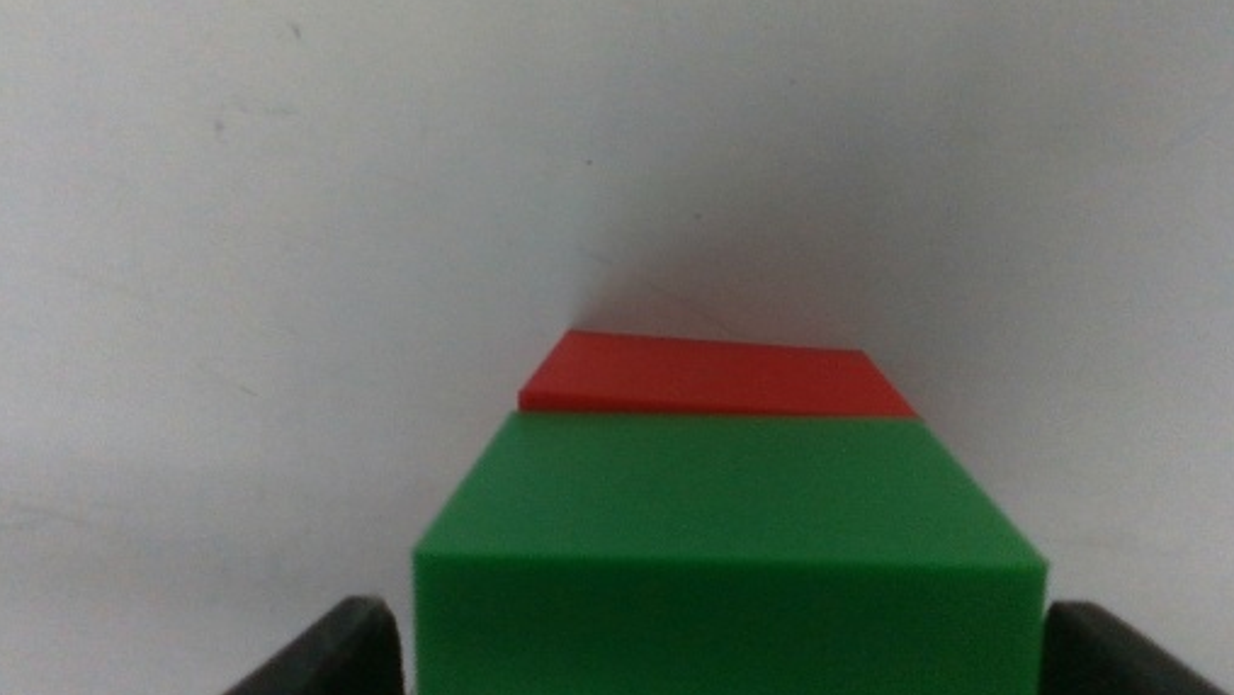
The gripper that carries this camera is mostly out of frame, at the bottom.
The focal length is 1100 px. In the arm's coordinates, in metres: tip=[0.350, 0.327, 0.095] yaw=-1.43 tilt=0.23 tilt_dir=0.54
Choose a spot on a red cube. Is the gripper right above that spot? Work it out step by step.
Red cube: pixel (712, 375)
Going straight down, the gripper lands at: (712, 679)
Offset right in the image ≈ -0.002 m
Offset up in the image ≈ 0.027 m
Image right, in the arm's axes = (cos(yaw), sin(yaw)) = (cos(-1.43), sin(-1.43)) = (0.140, -0.990)
Image up, in the arm's axes = (-sin(yaw), cos(yaw)) = (0.990, 0.140)
Move = offset right * image right + offset up * image up = -0.002 * (0.140, -0.990) + 0.027 * (0.990, 0.140) = (0.026, 0.006) m
Goal = tip + move = (0.350, 0.327) + (0.026, 0.006) = (0.376, 0.333) m
Length of the move = sqrt(0.026^2 + 0.006^2) = 0.027 m
Lined up (within 0.02 m)? 0.027 >= 0.02, so no
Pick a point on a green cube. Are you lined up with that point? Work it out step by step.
Green cube: pixel (722, 608)
Going straight down, the gripper lands at: (712, 679)
Offset right in the image ≈ 0.001 m
Offset up in the image ≈ 0.013 m
Image right, in the arm's axes = (cos(yaw), sin(yaw)) = (cos(-1.43), sin(-1.43)) = (0.140, -0.990)
Image up, in the arm's axes = (-sin(yaw), cos(yaw)) = (0.990, 0.140)
Move = offset right * image right + offset up * image up = 0.001 * (0.140, -0.990) + 0.013 * (0.990, 0.140) = (0.013, 0.001) m
Goal = tip + move = (0.350, 0.327) + (0.013, 0.001) = (0.363, 0.328) m
Length of the move = sqrt(0.013^2 + 0.001^2) = 0.013 m
Lined up (within 0.02 m)? 0.013 < 0.02, so yes
